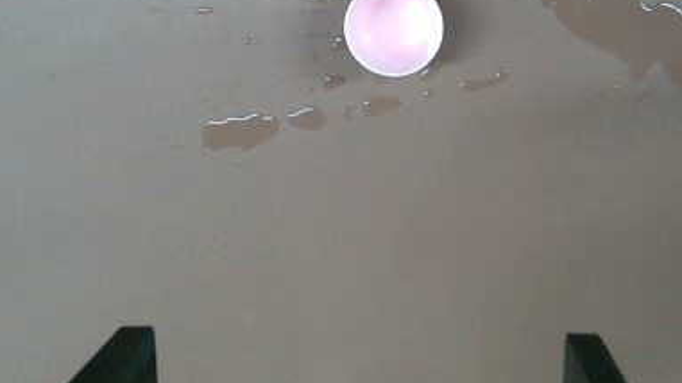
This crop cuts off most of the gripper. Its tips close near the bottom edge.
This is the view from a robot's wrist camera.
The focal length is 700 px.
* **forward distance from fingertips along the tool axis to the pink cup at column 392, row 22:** 44 cm
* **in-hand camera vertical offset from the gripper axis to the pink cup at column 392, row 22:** Up by 10 cm
